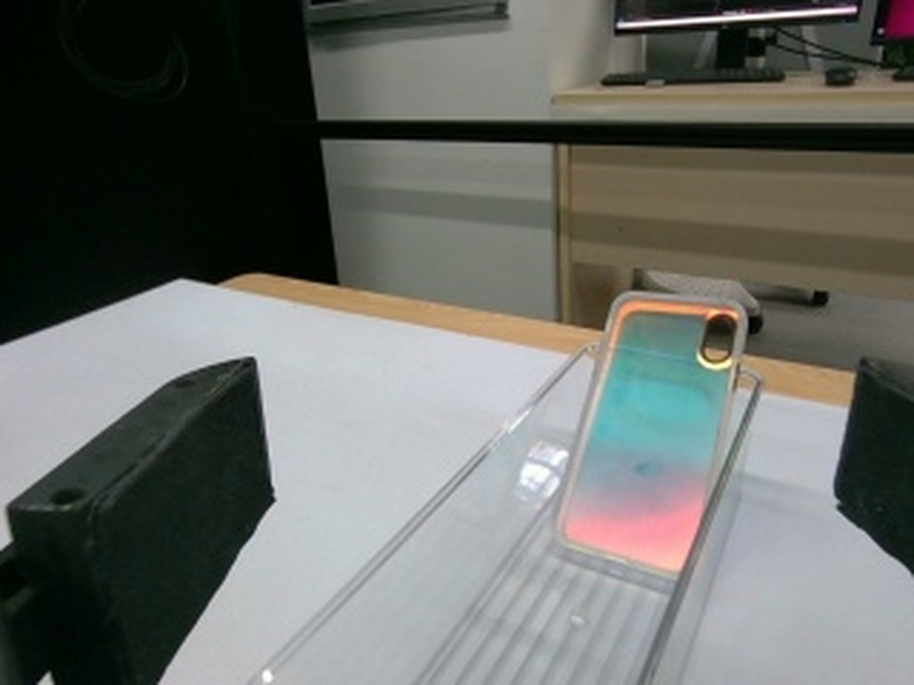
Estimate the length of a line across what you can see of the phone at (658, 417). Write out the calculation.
True size ≈ 14.5 cm
Edge pixels: (620, 560), (690, 298)
Size in pixels = sqrt((690 - 620)^2 + (560 - 298)^2) = 271 px
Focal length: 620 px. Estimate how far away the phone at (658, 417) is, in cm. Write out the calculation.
Distance from the camera = focal length * true size / size in pixels = 620 * 14.5 / 271 = 33.2 cm
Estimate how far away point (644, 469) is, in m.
0.316
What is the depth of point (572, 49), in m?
1.542
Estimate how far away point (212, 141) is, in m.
1.647
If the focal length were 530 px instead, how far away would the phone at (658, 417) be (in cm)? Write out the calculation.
Distance from the camera = focal length * true size / size in pixels = 530 * 14.5 / 271 = 28.4 cm
